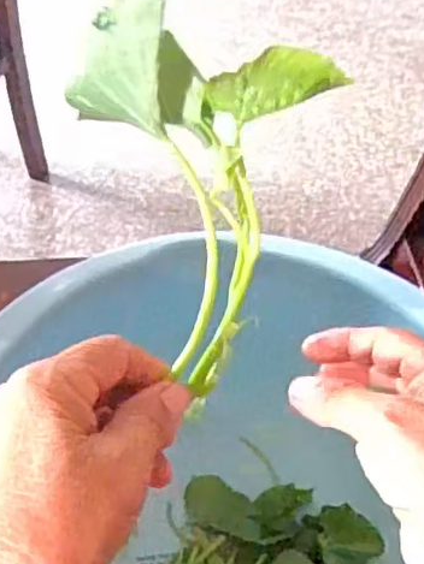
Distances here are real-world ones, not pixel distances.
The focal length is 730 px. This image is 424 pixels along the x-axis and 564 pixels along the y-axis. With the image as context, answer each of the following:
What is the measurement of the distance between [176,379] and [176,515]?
0.303 m

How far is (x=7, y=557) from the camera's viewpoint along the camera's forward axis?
0.699 feet

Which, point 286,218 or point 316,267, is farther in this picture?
point 286,218

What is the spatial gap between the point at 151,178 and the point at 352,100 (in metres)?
0.455

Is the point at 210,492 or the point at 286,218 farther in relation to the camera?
the point at 286,218

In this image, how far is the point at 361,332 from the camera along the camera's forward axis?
1.081ft

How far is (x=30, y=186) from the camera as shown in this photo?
1.342 meters

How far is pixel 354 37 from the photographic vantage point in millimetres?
1676

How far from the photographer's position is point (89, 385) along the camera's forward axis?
25.6cm

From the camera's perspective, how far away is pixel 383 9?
1.711 meters

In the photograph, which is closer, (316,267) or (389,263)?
(316,267)

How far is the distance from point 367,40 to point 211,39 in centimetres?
33.9

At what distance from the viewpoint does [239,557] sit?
0.516 metres

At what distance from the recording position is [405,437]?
0.267 meters

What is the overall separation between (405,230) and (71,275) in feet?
1.037

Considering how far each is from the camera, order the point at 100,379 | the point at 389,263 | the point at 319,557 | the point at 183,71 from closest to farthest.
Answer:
the point at 100,379 → the point at 183,71 → the point at 319,557 → the point at 389,263

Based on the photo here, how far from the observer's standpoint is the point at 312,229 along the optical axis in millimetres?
1329

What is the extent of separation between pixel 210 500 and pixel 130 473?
0.320 metres

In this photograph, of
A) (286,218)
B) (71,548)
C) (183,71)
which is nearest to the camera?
(71,548)

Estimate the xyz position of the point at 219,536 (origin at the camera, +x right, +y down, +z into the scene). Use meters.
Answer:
(0.007, 0.191, 0.527)

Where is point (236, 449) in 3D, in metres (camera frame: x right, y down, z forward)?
(0.021, 0.140, 0.600)

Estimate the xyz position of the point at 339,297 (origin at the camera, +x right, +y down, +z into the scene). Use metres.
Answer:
(0.089, 0.013, 0.532)

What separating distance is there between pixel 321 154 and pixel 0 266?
884mm
